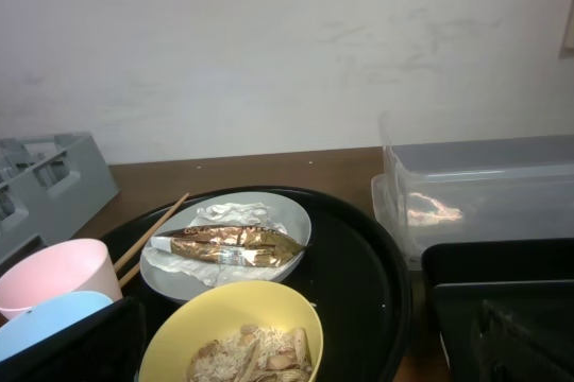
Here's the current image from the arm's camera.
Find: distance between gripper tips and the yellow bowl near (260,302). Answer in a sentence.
The fingertips are 7.6 inches from the yellow bowl near (260,302).

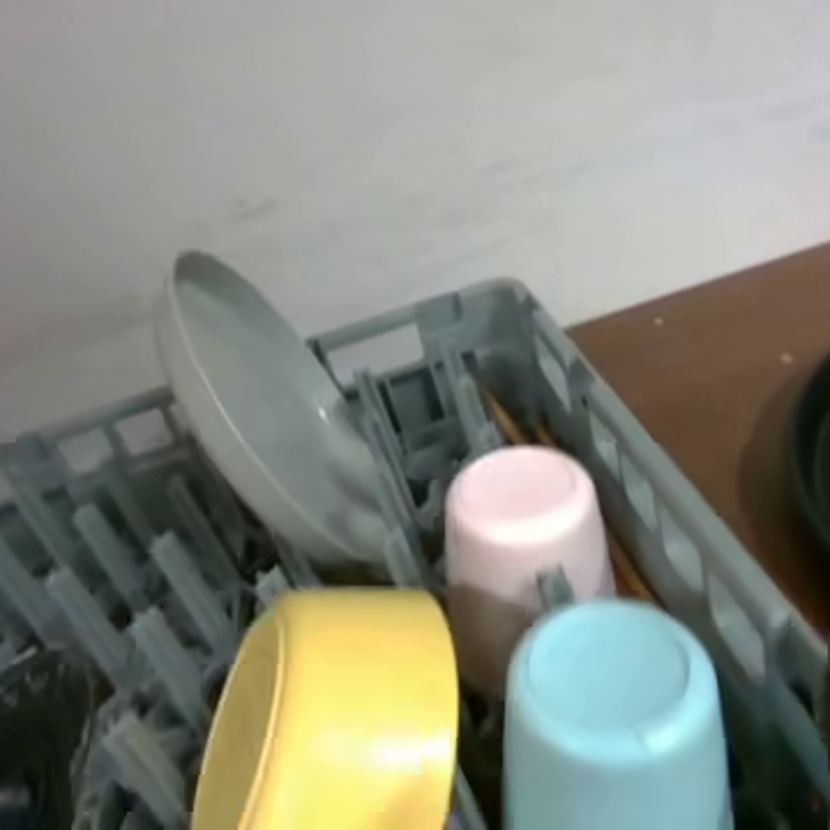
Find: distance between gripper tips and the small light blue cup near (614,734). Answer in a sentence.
The fingertips are 4.4 inches from the small light blue cup near (614,734).

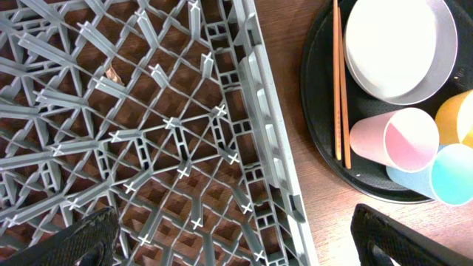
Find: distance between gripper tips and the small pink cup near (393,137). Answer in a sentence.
The fingertips are 11.5 inches from the small pink cup near (393,137).

